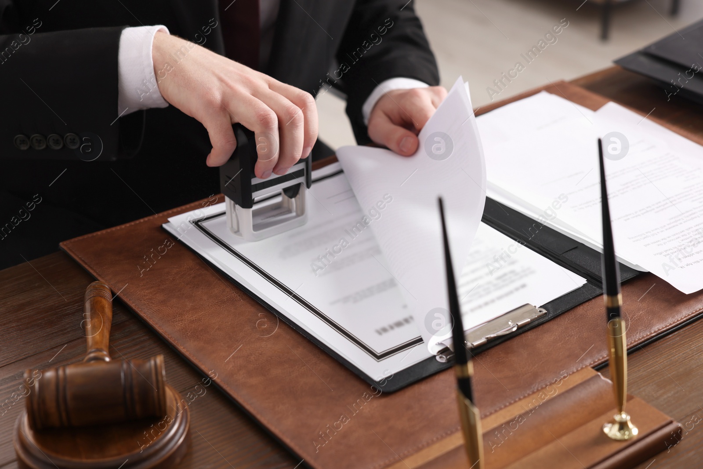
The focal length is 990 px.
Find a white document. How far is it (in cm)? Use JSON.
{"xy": [360, 279], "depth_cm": 71.7}
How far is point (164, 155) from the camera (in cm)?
101.2
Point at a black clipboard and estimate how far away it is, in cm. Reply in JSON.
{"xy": [508, 321], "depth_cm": 66.9}
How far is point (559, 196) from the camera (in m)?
0.81
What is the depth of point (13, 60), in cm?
79.9
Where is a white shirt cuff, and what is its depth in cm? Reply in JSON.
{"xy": [138, 70], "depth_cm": 78.9}
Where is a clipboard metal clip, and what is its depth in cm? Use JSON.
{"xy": [495, 329], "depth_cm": 66.2}
